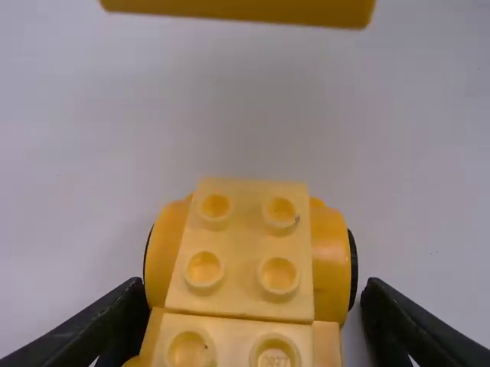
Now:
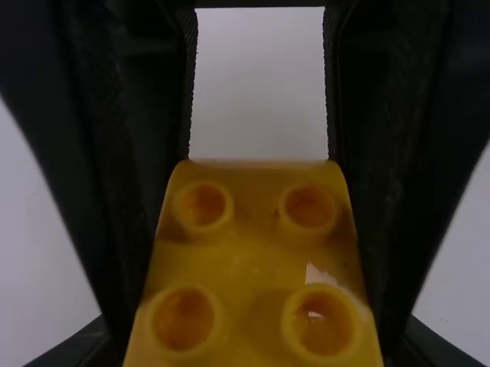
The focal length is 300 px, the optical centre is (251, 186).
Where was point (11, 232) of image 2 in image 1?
[34, 214]
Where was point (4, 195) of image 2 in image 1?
[25, 183]
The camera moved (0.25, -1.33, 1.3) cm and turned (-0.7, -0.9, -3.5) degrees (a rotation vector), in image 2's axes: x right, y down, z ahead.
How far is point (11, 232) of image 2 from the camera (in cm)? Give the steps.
In image 1: (34, 214)
Lens distortion: small
With the camera's turn undone = (34, 214) rotated by (0.7, 0.9, 3.5) degrees = (40, 197)
Shift in y = 197 - 232 = -35 px
Pixels from centre = 197 - 186 = 11 px
Depth = (focal length * move down - pixels from centre * move ahead) / shift = (300 * (-1.33) - 11 * 1.3) / (-35) = (-399 - 14.3) / (-35) = -413.3 / (-35) = 11.8 cm
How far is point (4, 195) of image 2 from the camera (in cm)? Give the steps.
In image 1: (25, 183)
Lens distortion: small
With the camera's turn undone = (25, 183) rotated by (0.7, 0.9, 3.5) degrees = (33, 166)
Shift in x = 33 - 4 = 29 px
Pixels from centre = 33 - 251 = -218 px
Depth = (focal length * move right - pixels from centre * move ahead) / shift = (300 * 0.25 - (-218) * 1.3) / 29 = (75 - (-283.4)) / 29 = 358.4 / 29 = 12.4 cm
